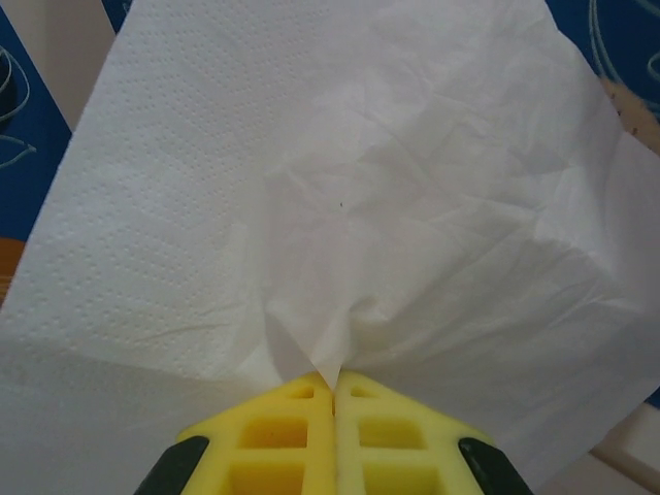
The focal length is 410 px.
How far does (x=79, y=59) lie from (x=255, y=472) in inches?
24.35

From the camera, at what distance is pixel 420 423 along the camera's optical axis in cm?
6.9

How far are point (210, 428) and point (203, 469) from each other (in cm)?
1.1

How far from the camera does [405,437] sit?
72 millimetres

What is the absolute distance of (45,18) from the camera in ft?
1.58

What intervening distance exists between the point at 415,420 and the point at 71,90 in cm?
61.9

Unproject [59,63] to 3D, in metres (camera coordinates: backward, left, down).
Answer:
(-0.505, 0.338, -0.232)

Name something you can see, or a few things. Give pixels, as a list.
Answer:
- napkin [340, 206]

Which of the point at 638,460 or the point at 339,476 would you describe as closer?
the point at 339,476

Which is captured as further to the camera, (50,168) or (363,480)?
(50,168)

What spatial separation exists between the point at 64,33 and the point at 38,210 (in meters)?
0.23

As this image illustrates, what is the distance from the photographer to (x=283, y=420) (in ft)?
0.24

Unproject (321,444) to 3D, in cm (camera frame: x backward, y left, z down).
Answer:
(-6.2, 0.1, 3.0)

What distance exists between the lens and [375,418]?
0.234ft

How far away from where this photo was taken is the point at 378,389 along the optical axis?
81mm

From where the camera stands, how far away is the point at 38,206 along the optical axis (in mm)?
546

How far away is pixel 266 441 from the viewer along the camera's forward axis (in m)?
0.07
